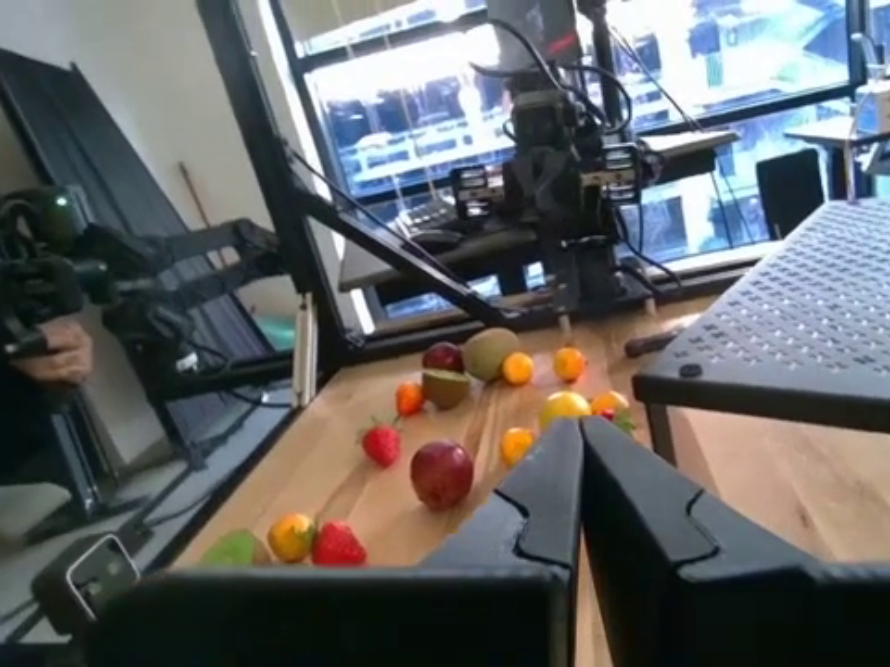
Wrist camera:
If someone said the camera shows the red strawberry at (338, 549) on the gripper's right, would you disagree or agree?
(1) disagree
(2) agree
1
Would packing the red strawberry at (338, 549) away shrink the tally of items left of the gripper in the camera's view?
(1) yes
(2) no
1
